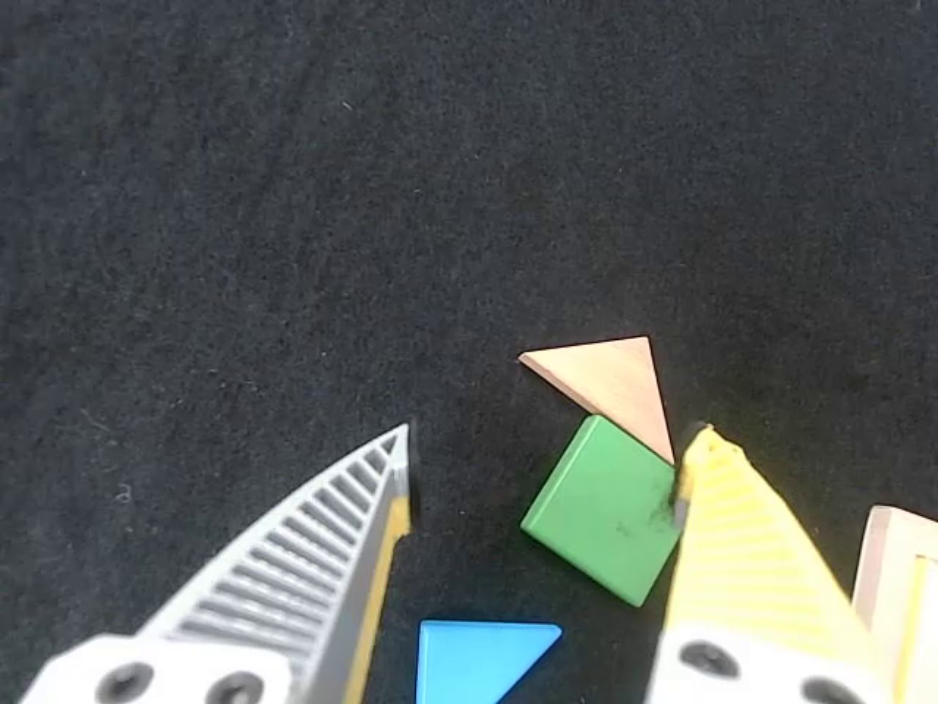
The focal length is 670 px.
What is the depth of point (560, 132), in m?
0.19
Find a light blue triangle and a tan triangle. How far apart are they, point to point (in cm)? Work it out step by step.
Light blue triangle: at (477, 653), depth ≈ 16.0 cm
Tan triangle: at (601, 385), depth ≈ 17.8 cm
Offset in the image plane ≈ 7.1 cm
Depth offset = 17.8 - 16.0 = 1.8 cm
Straight-line distance = sqrt(offset in the image plane^2 + depth offset^2) = sqrt(7.1^2 + 1.8^2) = 7.3 cm
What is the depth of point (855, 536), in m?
0.18
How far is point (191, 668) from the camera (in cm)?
7.1
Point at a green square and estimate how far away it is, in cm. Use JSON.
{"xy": [604, 506], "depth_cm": 16.7}
